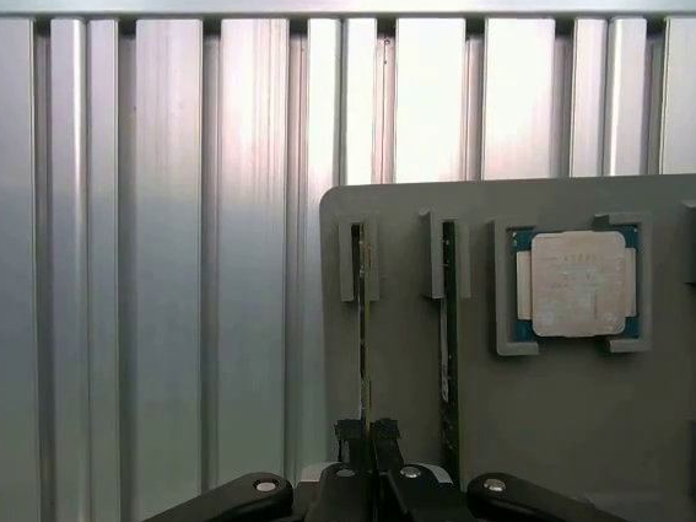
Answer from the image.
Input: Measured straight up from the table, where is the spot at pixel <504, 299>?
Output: 2.0 cm
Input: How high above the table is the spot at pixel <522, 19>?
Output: 0.0 cm
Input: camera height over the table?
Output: 22.2 cm
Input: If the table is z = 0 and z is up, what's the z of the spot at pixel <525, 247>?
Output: 2.0 cm
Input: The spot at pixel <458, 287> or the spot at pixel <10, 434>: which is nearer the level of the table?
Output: The spot at pixel <10, 434>
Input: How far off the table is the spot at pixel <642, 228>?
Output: 2.1 cm
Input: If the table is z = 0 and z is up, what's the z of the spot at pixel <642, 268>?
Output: 2.2 cm
